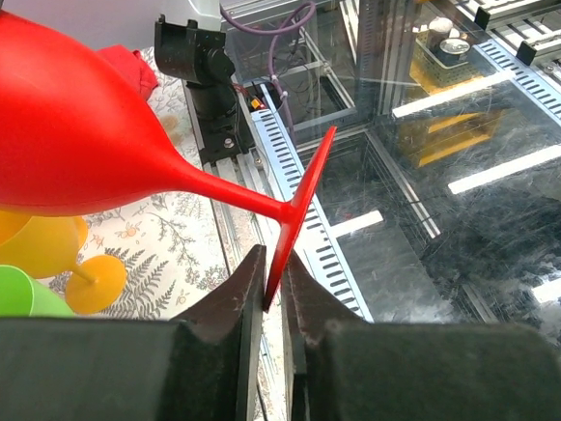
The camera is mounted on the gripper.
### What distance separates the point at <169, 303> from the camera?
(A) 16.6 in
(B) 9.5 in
(A) 16.6 in

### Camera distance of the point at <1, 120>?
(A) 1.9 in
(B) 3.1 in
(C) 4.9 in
(C) 4.9 in

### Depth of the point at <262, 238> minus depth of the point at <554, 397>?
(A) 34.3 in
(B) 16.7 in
(B) 16.7 in

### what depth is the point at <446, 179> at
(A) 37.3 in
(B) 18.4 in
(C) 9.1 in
(B) 18.4 in

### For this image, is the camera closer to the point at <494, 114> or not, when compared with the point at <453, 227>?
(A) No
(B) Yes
(A) No

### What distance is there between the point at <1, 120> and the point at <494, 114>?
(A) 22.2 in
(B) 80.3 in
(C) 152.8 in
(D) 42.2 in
(A) 22.2 in

